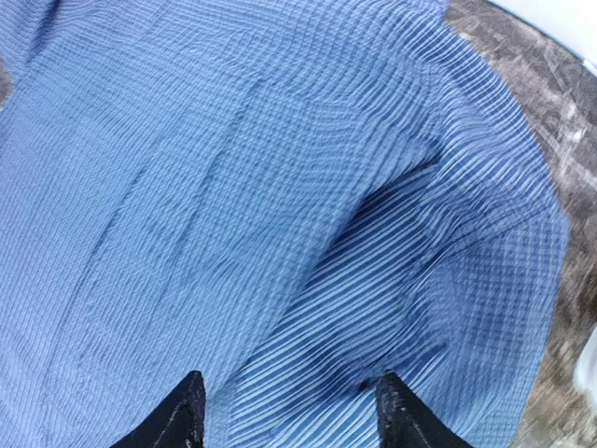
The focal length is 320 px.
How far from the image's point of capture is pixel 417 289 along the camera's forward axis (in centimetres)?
17.9

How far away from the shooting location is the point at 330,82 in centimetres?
21.4

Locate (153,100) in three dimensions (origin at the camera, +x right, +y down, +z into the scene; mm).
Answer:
(-109, -99, 227)

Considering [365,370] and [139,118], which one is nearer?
[365,370]

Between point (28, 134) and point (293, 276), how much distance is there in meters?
0.300

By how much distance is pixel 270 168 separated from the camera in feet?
0.673

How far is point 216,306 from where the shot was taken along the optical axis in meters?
0.191

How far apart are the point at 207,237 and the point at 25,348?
0.213 m

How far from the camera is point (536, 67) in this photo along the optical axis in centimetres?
20.1

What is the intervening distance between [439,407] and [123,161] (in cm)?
27.3

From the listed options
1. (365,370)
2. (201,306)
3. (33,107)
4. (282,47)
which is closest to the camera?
(365,370)

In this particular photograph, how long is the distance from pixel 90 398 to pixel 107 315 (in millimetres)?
73

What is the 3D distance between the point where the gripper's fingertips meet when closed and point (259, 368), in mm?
93

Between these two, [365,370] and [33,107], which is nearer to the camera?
[365,370]

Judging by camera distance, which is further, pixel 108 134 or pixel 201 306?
pixel 108 134

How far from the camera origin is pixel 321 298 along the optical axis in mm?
182

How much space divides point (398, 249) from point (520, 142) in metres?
0.132

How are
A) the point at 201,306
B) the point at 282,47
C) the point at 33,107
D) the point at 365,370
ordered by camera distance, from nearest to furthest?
1. the point at 365,370
2. the point at 201,306
3. the point at 282,47
4. the point at 33,107

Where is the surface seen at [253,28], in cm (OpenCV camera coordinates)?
(-3.0, -16.2, 22.8)

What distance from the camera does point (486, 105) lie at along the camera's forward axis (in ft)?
0.656

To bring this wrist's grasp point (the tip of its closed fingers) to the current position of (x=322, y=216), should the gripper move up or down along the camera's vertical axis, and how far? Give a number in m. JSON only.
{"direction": "up", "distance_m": 0.057}

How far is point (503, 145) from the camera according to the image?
0.191 metres

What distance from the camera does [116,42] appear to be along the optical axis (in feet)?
0.805

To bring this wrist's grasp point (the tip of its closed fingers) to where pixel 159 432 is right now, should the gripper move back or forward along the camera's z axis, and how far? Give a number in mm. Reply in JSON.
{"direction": "back", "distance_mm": 35}

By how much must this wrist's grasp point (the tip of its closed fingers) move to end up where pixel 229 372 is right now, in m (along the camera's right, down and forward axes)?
(-0.038, 0.039, 0.087)

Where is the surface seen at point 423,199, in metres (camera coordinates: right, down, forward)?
(0.085, -0.016, 0.190)

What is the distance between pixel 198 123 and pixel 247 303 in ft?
0.429
